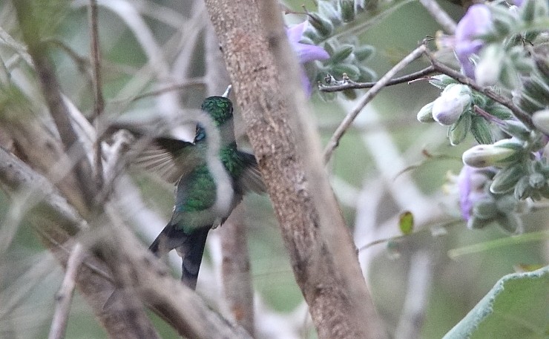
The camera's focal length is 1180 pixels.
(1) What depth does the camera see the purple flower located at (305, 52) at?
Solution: Roughly 46.2 cm from the viewpoint.
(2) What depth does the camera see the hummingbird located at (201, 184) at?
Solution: Roughly 56.7 cm from the viewpoint.
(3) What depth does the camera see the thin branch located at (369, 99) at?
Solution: Roughly 42.5 cm from the viewpoint.
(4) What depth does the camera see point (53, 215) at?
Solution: Roughly 42.4 cm from the viewpoint.
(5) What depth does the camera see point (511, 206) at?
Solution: Roughly 47.6 cm from the viewpoint.
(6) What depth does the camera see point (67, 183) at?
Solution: Roughly 38.6 cm from the viewpoint.
